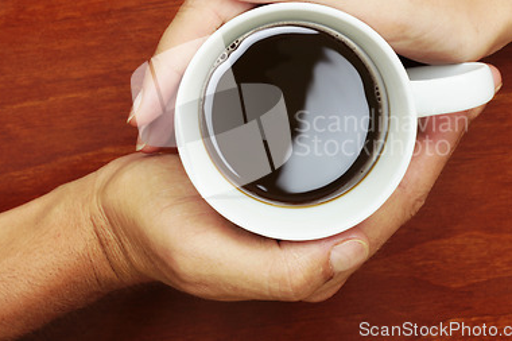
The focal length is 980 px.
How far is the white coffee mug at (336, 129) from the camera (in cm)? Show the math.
Edge pixels: (177, 91), (496, 91)
True size: about 12.6 cm
Size in the image = 496 - 177 = 319 px
Distance = focal length * true size / size in the image = 980 * 12.6 / 319 = 38.7 cm
